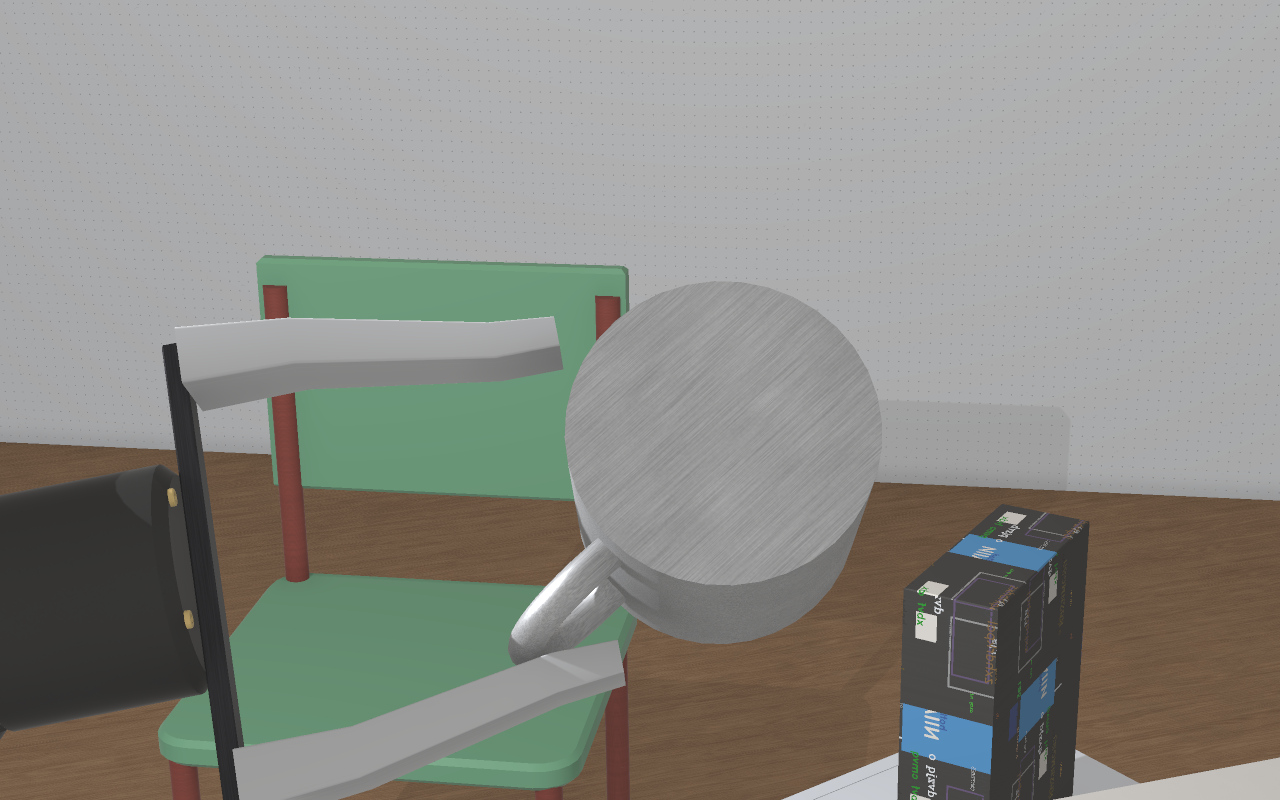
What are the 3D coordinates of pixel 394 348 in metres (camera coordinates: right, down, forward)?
(-0.069, -0.014, 0.583)

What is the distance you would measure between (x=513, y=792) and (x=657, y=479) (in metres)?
2.404

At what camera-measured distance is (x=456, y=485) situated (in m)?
2.384

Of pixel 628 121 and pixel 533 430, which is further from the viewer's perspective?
pixel 628 121

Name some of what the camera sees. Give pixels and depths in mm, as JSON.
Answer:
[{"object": "mug", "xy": [710, 469], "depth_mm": 541}]

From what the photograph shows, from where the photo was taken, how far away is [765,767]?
2.935 metres

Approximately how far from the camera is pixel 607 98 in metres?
3.777

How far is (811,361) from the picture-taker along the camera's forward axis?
55.0 cm

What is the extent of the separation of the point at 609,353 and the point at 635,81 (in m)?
3.256

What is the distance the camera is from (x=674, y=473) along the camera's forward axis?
0.541 m

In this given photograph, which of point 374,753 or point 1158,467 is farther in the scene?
point 1158,467

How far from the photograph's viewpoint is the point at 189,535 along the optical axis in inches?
22.61

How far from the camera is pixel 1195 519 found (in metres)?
3.749

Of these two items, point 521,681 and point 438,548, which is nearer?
point 521,681

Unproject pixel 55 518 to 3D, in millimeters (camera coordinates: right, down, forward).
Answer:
(-155, 31, 552)

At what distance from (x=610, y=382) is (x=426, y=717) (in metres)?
0.101

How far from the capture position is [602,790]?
2.882 m

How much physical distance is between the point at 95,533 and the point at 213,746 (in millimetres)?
1593
